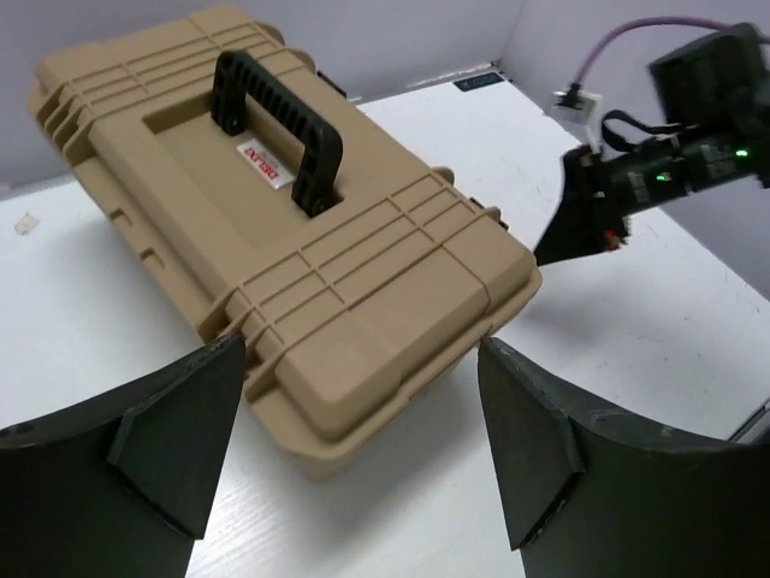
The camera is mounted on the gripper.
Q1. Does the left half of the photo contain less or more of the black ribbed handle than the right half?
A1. more

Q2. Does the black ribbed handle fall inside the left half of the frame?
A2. yes

